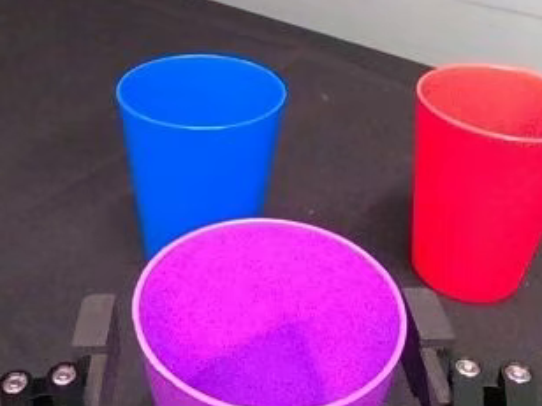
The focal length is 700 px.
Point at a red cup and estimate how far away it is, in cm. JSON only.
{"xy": [498, 180], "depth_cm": 24.1}
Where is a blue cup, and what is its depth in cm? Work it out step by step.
Position in the image: (199, 146)
Endpoints: (128, 162), (275, 137)
Size in the image = sqrt((275 - 128)**2 + (162 - 137)**2) = 149 px
Real size ~ 5.5 cm
Depth = focal length * real size / size in the image = 700 * 5.5 / 149 = 25.8 cm
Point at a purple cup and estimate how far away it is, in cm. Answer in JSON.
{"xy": [270, 345], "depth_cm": 19.0}
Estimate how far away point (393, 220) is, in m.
0.327
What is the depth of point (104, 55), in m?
0.491
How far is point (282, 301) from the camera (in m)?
0.186
